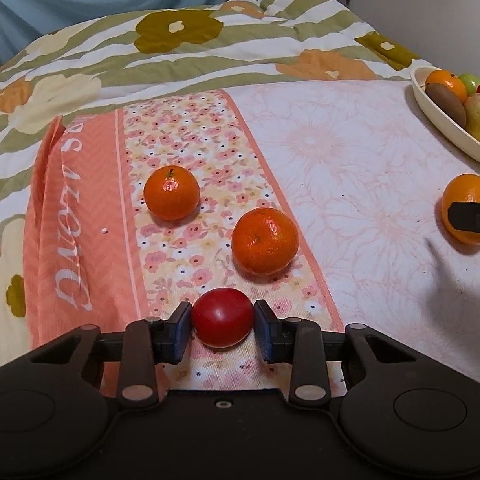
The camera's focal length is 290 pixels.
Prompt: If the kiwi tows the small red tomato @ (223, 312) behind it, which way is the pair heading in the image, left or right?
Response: right

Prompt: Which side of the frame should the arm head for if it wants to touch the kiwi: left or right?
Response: right

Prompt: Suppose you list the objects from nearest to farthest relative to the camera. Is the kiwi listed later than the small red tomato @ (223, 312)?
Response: yes

